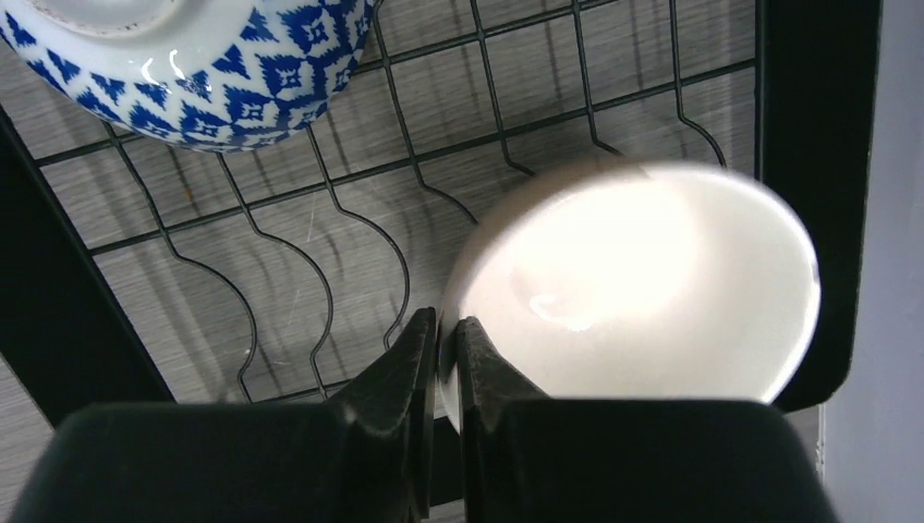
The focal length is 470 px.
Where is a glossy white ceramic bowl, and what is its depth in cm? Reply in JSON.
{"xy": [633, 280], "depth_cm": 17.0}
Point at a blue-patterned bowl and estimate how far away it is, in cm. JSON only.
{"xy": [213, 75], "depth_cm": 12.8}
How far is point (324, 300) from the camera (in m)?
0.229
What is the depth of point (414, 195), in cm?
21.3
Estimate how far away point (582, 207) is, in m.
0.155
